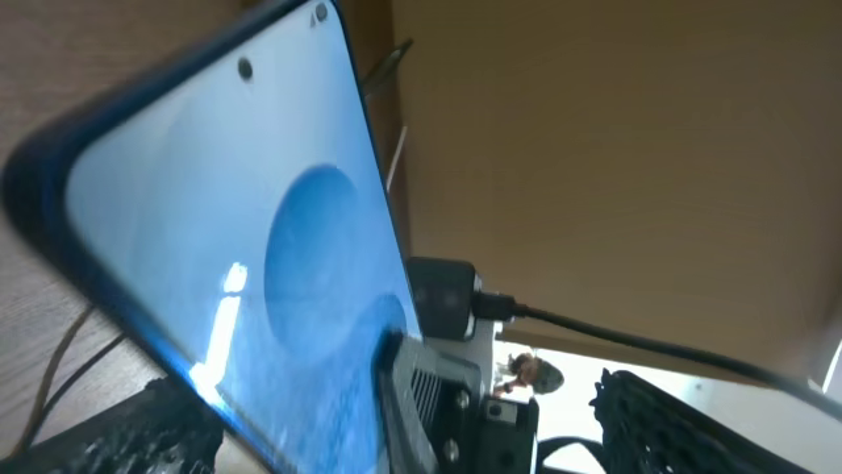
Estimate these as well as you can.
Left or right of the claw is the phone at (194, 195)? Left
